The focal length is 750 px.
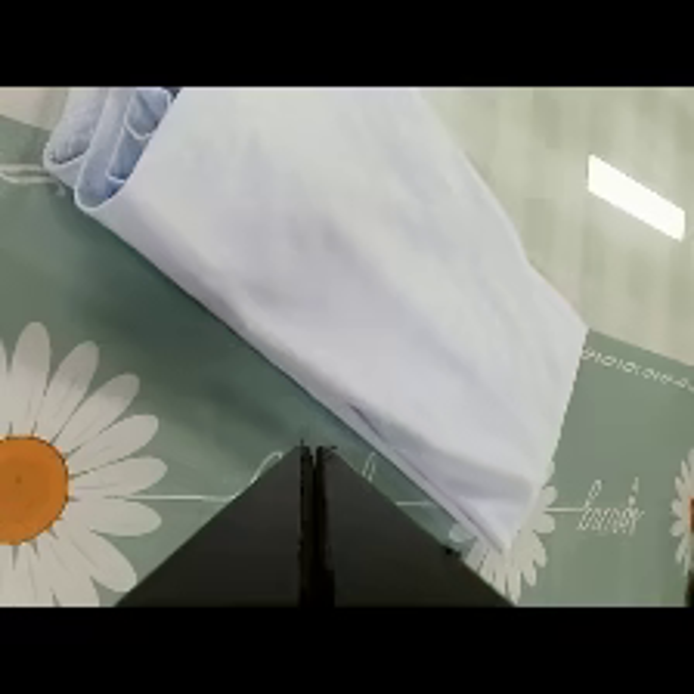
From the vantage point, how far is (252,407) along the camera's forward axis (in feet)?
1.12

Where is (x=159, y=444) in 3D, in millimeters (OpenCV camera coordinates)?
(-68, 35, 307)

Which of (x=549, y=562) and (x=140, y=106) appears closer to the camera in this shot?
(x=140, y=106)

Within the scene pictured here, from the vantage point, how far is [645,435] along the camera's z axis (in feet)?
2.02

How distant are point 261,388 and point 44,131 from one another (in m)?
0.14

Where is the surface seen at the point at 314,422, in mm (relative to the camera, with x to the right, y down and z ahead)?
(-4, 31, 367)

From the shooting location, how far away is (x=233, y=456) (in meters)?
0.33

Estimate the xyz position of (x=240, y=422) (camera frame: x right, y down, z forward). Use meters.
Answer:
(-0.038, 0.029, 0.336)

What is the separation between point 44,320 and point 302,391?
0.426 feet

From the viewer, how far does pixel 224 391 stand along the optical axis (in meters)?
0.33

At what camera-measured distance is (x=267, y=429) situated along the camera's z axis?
0.35 metres

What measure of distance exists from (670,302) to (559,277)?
0.19m

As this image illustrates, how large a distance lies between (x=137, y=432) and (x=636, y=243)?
0.48 m

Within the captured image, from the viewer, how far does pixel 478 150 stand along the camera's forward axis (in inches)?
18.49

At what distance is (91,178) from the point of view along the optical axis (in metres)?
0.29

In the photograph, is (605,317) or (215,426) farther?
(605,317)

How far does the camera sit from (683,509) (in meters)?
0.67

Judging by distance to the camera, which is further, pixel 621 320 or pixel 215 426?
pixel 621 320

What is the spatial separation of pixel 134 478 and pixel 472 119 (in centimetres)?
31.1

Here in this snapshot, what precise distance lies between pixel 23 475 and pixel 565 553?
390 mm

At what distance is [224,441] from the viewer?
33.0cm
